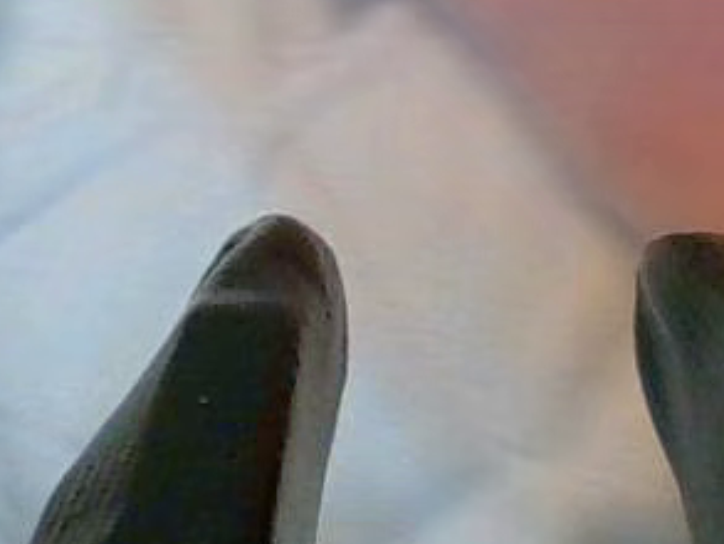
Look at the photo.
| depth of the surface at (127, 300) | 9.0 inches. |
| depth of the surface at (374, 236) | 8.4 inches. |
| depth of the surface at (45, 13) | 11.7 inches. |
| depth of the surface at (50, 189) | 10.2 inches. |
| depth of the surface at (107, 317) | 9.0 inches. |
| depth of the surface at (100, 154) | 10.2 inches. |
